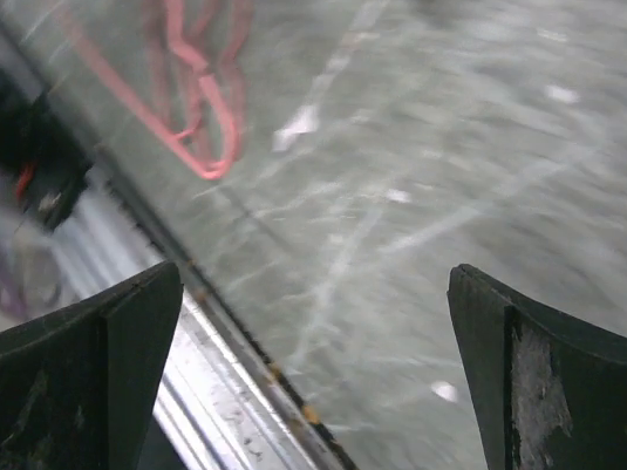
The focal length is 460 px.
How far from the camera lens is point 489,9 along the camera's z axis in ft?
0.75

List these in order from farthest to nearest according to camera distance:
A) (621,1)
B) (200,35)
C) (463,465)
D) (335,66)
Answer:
1. (200,35)
2. (335,66)
3. (463,465)
4. (621,1)

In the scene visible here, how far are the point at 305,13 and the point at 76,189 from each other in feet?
0.83

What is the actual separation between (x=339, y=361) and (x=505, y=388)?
181 millimetres

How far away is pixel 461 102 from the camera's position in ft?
0.77

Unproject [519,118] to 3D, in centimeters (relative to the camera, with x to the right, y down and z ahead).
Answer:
(10.2, -5.7, 22.1)

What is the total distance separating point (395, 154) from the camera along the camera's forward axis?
25.6 centimetres

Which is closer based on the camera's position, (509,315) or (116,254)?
(509,315)

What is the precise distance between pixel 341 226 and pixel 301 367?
91 mm

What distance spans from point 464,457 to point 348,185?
6.22 inches

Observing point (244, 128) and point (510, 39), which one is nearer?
point (510, 39)

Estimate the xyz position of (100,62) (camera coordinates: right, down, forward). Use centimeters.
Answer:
(-18.5, -14.9, 39.8)

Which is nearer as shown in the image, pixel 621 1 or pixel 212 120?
pixel 621 1

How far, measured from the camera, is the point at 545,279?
0.708ft

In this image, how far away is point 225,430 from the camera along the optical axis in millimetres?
321

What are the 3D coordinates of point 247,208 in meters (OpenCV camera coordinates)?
(-0.044, -0.018, 0.311)

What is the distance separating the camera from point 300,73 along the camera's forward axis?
0.29 metres

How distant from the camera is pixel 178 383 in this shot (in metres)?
0.34

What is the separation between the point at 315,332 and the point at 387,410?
0.199 feet

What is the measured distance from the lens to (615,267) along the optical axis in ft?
0.66

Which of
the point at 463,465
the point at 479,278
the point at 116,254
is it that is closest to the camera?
the point at 479,278

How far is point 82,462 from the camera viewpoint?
0.09m

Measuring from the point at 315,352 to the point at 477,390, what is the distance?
171mm
